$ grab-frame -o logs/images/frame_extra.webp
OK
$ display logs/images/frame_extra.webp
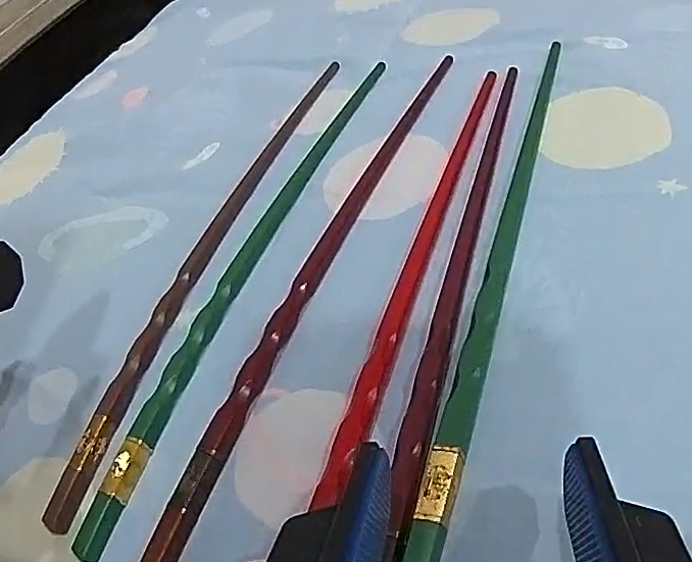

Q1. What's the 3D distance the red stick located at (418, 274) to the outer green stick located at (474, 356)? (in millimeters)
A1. 38 mm.

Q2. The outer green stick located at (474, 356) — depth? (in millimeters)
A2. 163 mm.

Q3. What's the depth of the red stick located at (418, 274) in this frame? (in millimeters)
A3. 192 mm.

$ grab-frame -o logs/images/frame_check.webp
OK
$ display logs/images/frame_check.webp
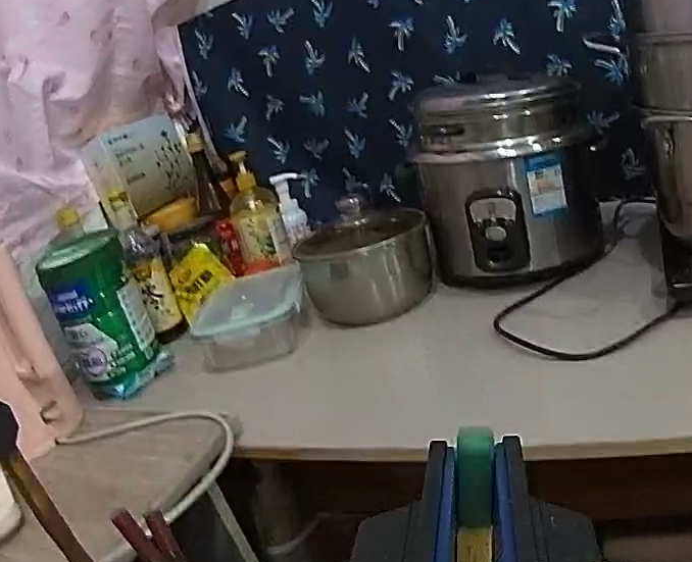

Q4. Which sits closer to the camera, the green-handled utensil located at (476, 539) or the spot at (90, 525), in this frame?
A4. The green-handled utensil located at (476, 539).

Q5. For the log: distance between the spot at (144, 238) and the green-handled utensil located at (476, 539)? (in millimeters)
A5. 939 mm.

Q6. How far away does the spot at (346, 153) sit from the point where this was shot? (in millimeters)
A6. 1175 mm.

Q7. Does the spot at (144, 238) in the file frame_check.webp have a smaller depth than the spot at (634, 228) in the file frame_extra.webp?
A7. Nope.

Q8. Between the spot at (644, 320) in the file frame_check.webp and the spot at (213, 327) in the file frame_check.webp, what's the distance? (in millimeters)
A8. 519 mm.

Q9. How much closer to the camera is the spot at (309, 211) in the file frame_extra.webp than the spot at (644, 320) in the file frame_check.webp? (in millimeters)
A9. 402 mm.

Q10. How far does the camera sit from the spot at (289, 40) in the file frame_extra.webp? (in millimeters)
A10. 348 mm.

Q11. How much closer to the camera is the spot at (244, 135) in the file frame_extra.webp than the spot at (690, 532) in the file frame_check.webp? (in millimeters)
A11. 475 mm.

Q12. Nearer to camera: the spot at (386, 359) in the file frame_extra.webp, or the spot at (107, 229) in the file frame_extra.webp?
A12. The spot at (386, 359) in the file frame_extra.webp.

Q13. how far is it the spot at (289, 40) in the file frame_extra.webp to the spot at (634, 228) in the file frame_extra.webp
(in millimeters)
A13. 242 mm.

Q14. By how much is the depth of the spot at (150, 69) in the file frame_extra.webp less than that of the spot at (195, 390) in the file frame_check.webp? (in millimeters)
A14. 414 mm.

